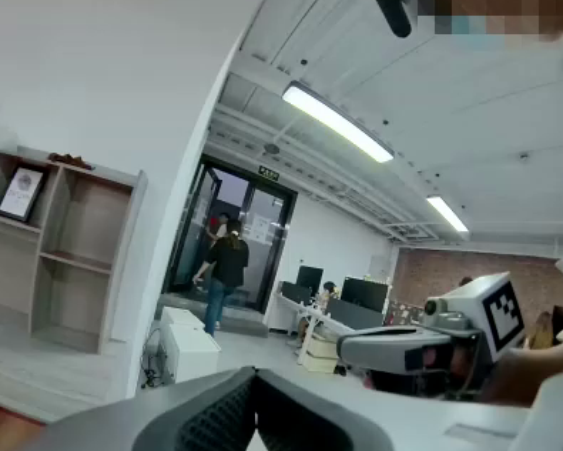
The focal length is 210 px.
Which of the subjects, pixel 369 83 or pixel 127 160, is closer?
pixel 127 160

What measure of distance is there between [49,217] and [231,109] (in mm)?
2528

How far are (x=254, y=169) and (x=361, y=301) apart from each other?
105.84 inches

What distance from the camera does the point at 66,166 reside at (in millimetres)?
472

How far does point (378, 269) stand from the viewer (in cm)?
487.6

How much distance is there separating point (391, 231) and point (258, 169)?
3.330 m

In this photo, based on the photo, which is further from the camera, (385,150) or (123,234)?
(385,150)

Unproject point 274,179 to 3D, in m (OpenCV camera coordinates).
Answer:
(-0.100, -0.702, 3.282)

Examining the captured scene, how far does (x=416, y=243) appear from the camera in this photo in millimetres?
4920

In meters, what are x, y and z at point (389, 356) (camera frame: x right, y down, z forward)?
(0.099, 0.110, 0.161)

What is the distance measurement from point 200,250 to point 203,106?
9.563 feet

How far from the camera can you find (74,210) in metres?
0.570

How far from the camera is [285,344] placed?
3229mm

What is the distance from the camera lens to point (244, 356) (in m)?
2.326

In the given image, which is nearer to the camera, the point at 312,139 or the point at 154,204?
the point at 154,204

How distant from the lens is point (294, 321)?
149.44 inches

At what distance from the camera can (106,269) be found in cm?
52.9

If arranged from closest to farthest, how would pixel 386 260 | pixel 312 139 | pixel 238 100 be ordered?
pixel 238 100, pixel 312 139, pixel 386 260

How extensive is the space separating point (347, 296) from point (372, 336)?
2392mm

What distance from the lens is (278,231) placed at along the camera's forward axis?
3.967 meters

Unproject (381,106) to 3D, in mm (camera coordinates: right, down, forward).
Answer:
(1018, -1216, 2057)

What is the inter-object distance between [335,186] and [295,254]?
1455 mm

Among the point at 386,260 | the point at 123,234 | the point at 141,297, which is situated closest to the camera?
the point at 123,234
